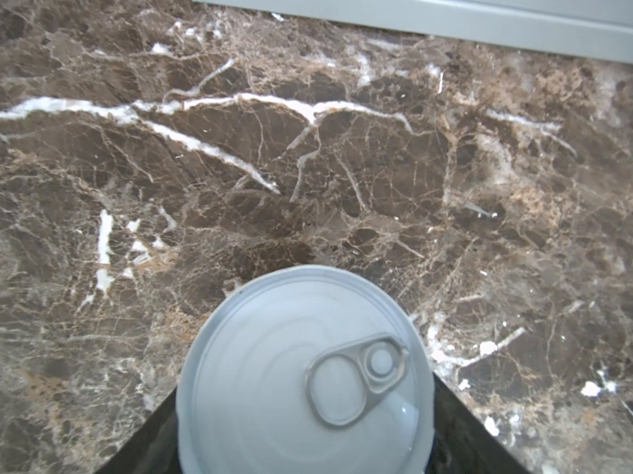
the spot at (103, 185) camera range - 136 mm
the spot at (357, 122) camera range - 154 mm
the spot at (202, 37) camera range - 149 mm
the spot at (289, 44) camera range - 154 mm
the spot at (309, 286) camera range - 81 mm
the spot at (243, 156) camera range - 145 mm
